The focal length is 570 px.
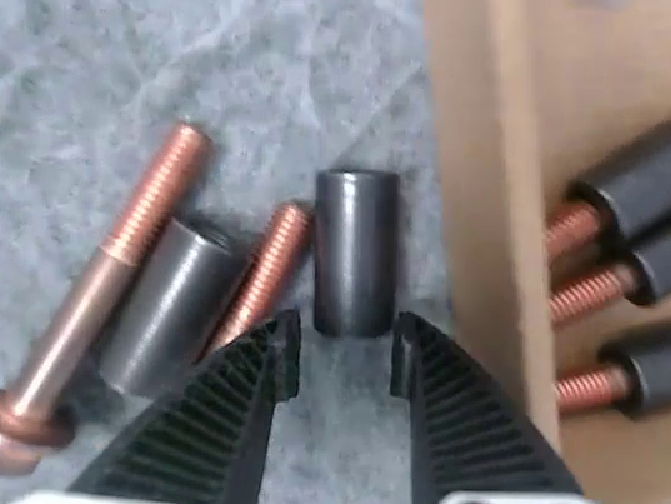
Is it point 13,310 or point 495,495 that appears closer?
point 495,495

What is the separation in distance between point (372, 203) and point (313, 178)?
20 mm

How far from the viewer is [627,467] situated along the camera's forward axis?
0.129 metres

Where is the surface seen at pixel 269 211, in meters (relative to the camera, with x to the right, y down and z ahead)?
(-0.016, -0.010, 0.134)

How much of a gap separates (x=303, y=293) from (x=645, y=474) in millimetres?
87

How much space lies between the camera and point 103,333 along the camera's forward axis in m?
0.129

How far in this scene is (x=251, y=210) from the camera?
0.133 m

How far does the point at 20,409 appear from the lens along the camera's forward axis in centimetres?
11.7

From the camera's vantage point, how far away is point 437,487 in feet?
0.267

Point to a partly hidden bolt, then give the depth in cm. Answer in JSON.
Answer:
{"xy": [263, 274], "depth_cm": 12.8}

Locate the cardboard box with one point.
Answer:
(481, 151)

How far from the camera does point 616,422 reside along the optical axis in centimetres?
14.5

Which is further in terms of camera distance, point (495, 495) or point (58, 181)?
point (58, 181)

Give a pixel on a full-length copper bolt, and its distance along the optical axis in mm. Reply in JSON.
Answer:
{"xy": [83, 325], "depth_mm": 120}

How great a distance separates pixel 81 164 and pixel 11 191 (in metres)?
0.016

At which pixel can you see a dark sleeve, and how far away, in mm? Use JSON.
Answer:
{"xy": [356, 253], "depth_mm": 123}

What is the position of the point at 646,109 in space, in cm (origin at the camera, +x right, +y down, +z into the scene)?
(8.2, -3.8, 14.8)

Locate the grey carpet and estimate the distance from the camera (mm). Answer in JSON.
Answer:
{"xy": [70, 65], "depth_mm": 122}

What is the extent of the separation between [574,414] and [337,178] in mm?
90

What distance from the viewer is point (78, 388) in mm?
131

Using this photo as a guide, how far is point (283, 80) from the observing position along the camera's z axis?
130mm
